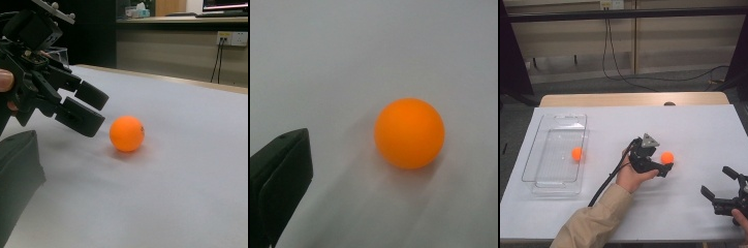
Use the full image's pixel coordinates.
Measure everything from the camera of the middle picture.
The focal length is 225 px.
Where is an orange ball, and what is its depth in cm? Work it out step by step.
Position in the image: (409, 132)
Endpoints: (409, 98), (409, 169)
Apparent size = 169 - 98 = 71 px
Real size ≈ 3.8 cm
Distance from the camera = focal length · real size / apparent size = 225 · 3.8 / 71 = 12.0 cm
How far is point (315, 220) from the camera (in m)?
0.12
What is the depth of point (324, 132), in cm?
14.7
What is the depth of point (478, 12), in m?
0.27
